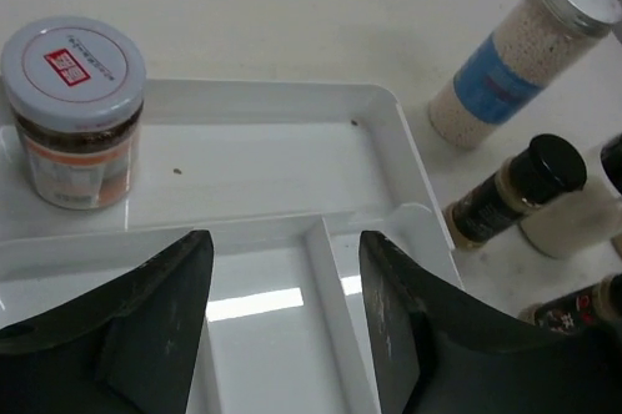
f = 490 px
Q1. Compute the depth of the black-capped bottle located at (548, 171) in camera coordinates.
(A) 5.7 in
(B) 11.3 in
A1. B

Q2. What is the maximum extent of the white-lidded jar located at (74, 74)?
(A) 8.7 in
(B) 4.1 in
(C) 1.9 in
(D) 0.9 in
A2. B

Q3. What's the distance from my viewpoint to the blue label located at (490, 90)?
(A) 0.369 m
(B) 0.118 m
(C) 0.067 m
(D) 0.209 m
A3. A

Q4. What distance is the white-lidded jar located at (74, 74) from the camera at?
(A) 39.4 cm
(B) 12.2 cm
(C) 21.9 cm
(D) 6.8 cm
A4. C

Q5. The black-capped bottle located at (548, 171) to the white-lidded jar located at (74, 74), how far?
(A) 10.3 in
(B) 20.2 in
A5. A

